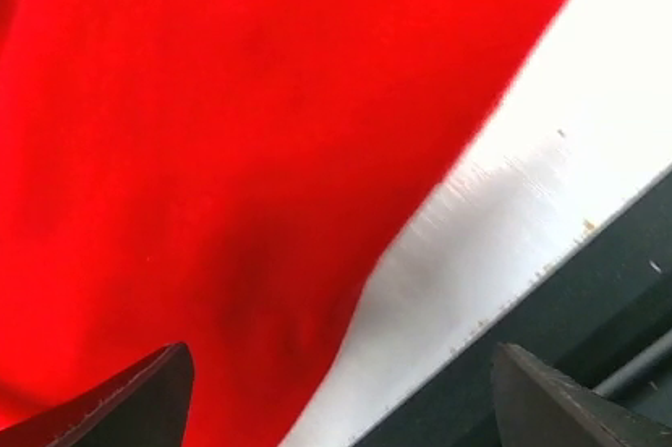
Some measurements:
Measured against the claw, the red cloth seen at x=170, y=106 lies left.
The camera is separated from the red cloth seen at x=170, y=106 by 14.6 centimetres.
